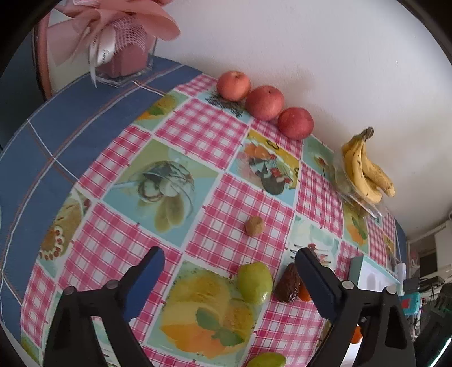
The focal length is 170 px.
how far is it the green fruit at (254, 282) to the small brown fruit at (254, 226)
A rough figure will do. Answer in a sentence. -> The distance is about 7 centimetres.
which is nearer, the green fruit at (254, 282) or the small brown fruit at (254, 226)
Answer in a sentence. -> I'd say the green fruit.
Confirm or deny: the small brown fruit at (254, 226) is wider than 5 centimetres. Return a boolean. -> false
